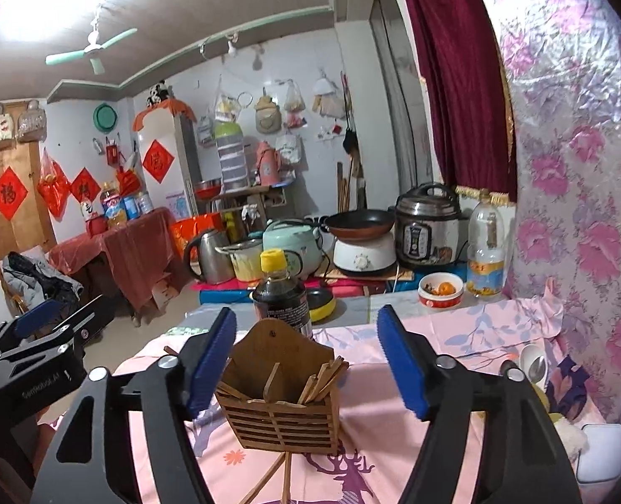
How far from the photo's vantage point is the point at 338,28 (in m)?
1.607

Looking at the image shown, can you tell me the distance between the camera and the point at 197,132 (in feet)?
7.362

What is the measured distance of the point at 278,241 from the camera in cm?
90.7

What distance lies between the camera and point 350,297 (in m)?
0.840

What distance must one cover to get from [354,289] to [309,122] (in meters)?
1.851

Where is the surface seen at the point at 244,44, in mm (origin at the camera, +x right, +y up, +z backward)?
(-639, 2017, -1847)

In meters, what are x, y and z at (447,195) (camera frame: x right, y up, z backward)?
(0.486, 0.196, -0.805)

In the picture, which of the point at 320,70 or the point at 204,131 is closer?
the point at 320,70

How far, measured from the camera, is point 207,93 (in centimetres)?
211.9

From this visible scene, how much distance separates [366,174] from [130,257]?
6.519 ft

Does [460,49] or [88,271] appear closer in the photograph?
[460,49]

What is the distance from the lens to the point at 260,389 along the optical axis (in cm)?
32.1

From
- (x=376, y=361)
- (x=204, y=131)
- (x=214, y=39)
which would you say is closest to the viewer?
(x=376, y=361)

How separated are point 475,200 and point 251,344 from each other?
86.4cm

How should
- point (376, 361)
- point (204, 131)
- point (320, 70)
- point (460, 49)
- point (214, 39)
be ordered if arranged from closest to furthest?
point (376, 361), point (460, 49), point (214, 39), point (320, 70), point (204, 131)

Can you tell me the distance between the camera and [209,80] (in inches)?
81.09

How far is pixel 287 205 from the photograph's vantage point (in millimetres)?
2222

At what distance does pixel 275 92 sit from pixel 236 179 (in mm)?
928

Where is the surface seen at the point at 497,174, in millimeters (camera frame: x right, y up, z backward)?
(445, 179, -473)

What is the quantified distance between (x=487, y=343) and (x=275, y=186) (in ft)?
6.145

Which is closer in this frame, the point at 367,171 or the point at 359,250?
the point at 359,250

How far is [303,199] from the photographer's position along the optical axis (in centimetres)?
243.5

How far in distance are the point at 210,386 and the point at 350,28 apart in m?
2.526
